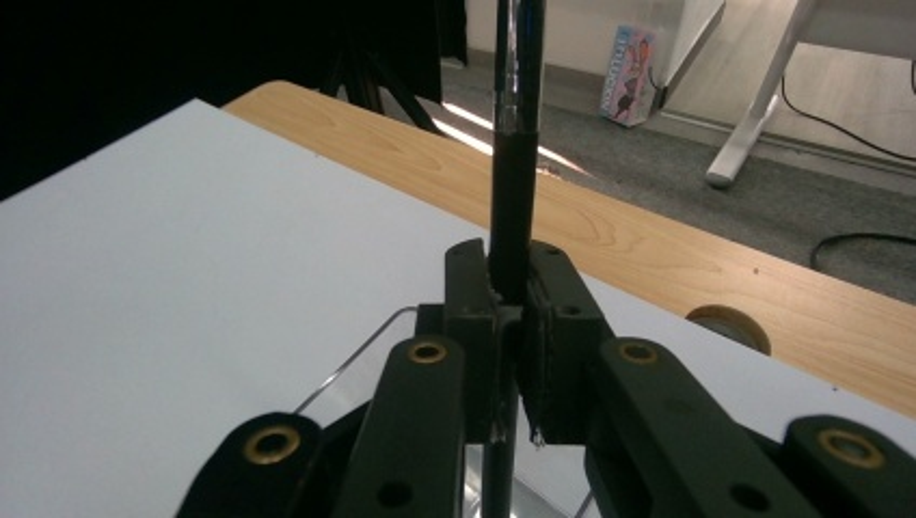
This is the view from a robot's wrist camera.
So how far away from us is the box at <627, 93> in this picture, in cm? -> About 143.8 cm
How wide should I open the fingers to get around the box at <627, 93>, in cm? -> About 12.8 cm
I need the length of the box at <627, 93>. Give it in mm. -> About 283 mm
